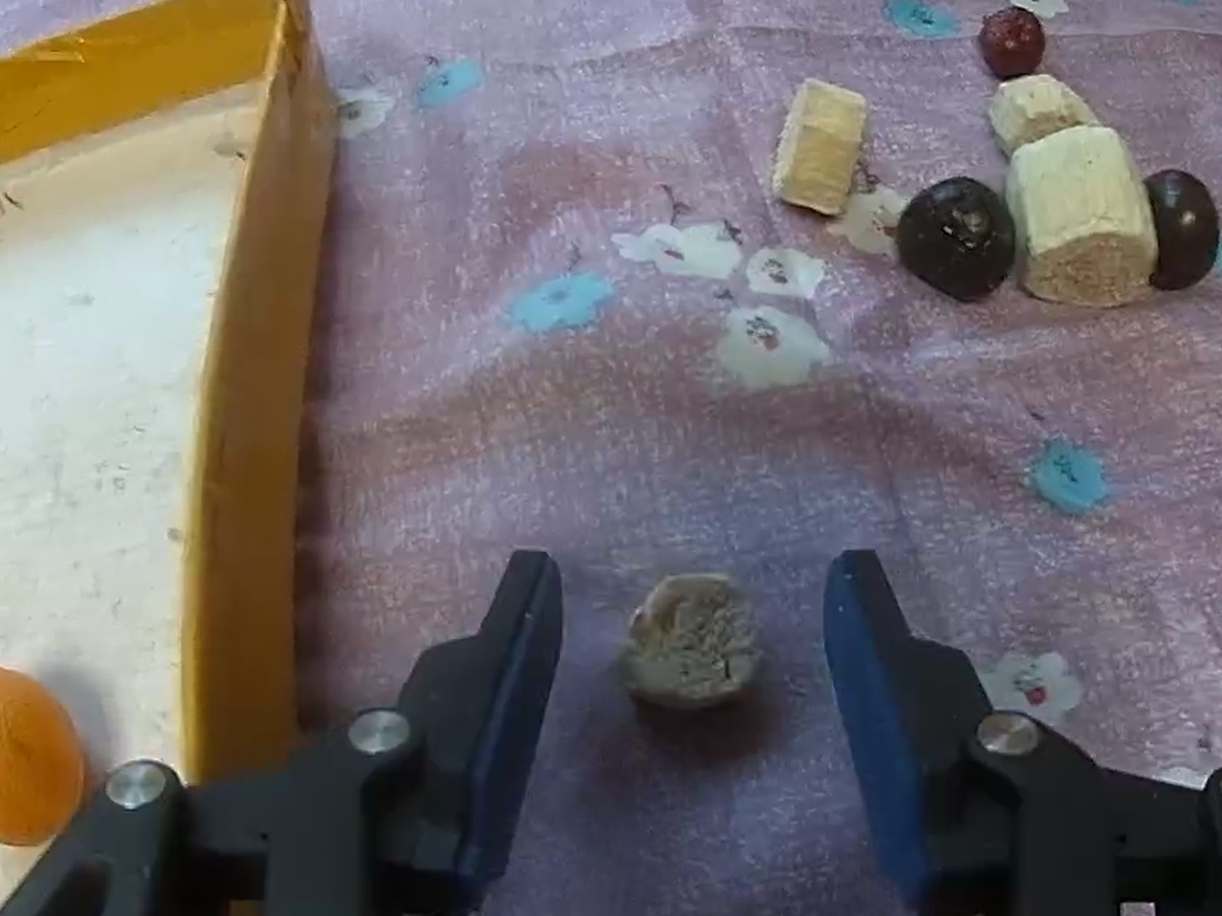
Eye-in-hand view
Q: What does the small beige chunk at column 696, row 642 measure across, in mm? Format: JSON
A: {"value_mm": 20}
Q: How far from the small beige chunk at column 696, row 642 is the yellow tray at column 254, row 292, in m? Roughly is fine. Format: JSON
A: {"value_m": 0.09}
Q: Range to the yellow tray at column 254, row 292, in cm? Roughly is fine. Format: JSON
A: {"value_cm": 13}
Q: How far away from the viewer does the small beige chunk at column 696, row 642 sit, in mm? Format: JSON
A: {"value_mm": 119}
